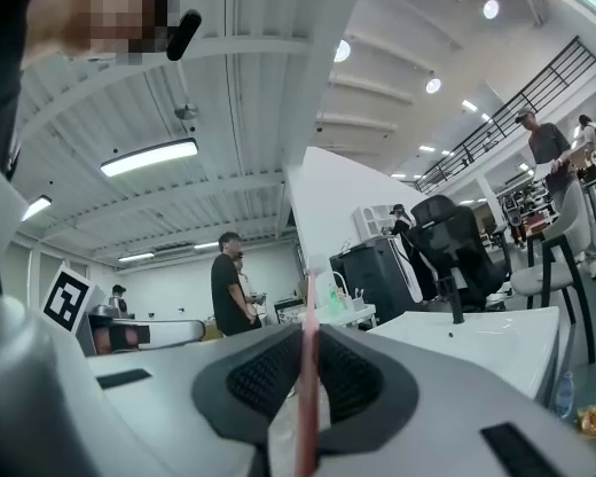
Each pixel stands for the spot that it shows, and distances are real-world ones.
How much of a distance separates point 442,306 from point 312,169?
10.354ft

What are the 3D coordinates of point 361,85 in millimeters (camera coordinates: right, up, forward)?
(1873, 4802, 4144)

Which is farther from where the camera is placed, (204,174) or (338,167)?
(338,167)

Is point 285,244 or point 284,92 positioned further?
point 285,244

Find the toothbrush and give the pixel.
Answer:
(307,377)

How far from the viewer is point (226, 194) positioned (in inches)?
119.22

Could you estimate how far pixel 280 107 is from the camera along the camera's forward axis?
1635mm

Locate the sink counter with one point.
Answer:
(488, 339)

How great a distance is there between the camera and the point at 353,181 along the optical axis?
135.01 inches

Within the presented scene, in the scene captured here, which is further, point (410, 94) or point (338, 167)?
point (410, 94)

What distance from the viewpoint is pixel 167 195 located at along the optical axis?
2.425m

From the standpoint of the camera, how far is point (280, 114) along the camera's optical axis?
1.718 m

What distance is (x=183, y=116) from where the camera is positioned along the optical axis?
112.5 cm

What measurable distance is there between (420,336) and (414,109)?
780.4cm

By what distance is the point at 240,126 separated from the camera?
176.7 centimetres

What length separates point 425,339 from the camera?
46.8cm

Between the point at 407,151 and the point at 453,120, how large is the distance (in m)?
2.197

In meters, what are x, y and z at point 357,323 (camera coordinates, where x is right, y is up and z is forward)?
(0.403, -0.597, 1.087)

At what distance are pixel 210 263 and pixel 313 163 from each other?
12.967ft
